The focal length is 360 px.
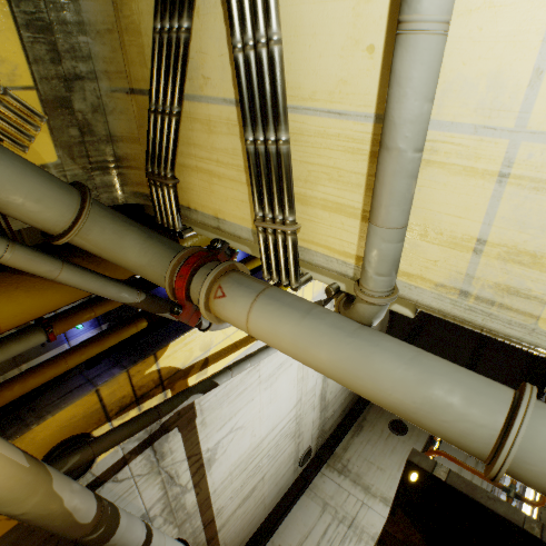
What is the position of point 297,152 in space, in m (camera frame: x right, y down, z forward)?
(0.19, -0.90, 2.76)

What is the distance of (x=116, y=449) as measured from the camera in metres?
5.68

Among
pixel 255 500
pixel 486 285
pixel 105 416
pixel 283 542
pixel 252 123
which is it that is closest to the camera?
pixel 486 285

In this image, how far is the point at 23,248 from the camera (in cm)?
352

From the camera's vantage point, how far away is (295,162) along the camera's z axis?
9.20 feet

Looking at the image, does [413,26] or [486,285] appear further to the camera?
[486,285]

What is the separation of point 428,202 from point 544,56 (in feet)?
2.83

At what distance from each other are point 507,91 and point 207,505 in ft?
32.2

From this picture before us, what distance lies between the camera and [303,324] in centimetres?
276

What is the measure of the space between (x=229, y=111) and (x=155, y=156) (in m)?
1.12

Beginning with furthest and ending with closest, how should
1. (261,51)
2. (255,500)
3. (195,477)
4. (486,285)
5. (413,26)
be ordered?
(255,500) → (195,477) → (261,51) → (486,285) → (413,26)

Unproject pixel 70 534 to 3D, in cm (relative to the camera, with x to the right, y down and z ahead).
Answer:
(-225, 292, 394)

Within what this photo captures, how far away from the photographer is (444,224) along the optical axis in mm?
2224

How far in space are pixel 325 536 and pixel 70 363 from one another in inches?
442

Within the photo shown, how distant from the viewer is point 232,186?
3.36 metres

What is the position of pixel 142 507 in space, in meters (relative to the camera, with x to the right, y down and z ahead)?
(-2.44, 4.45, 6.63)

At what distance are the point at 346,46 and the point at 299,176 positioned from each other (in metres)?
0.89

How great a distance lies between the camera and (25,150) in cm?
356

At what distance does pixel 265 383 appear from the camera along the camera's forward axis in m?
8.77

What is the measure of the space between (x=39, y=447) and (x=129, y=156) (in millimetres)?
3862

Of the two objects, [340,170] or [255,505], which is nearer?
[340,170]

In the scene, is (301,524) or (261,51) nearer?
(261,51)

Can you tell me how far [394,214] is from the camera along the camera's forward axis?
2.15m
